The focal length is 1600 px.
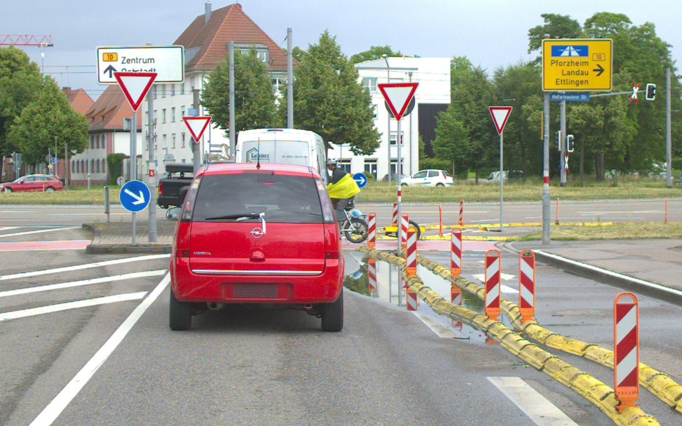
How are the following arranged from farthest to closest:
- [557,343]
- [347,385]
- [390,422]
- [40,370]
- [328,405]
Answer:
[557,343], [40,370], [347,385], [328,405], [390,422]

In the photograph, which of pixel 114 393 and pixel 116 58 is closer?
pixel 114 393

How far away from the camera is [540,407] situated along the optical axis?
1049cm

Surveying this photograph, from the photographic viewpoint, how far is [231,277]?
48.7 feet

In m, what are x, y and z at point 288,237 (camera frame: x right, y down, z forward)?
(-0.49, 0.23, 14.87)

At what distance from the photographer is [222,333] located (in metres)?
15.0

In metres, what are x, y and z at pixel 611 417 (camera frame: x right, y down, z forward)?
(1.67, 1.25, 9.91)

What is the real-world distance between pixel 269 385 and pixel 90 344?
9.91 ft

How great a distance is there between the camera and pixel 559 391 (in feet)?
36.9

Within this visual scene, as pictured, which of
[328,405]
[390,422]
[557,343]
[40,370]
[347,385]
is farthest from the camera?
[557,343]

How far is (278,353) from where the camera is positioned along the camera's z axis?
13387 mm

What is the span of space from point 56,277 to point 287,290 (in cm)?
899

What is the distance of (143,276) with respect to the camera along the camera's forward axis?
22.8 meters

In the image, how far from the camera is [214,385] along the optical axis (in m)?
11.3

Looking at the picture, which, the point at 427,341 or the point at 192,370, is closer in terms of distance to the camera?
the point at 192,370

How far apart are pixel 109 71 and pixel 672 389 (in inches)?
937

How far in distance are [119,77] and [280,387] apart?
2330cm

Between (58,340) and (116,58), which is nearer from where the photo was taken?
(58,340)

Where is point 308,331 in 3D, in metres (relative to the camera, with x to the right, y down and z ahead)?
(-0.31, 1.12, 15.30)

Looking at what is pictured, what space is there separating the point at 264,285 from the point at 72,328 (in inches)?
83.1

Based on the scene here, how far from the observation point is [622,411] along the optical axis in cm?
1003

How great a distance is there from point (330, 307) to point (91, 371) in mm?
3808

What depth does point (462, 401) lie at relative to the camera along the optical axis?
10694 mm
